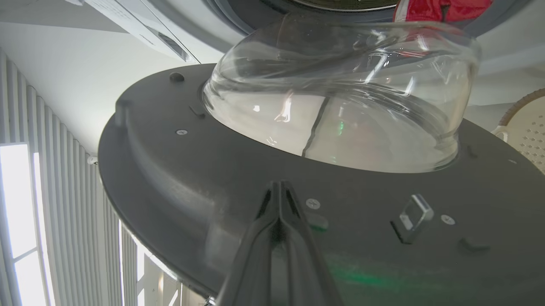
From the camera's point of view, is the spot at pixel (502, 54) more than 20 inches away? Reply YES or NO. NO.
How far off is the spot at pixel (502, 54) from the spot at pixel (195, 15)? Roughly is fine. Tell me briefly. About 16 inches.
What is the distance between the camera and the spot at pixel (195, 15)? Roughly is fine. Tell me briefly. It's 11 inches away.
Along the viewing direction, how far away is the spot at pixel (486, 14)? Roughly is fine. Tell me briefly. Roughly 9 inches from the viewpoint.
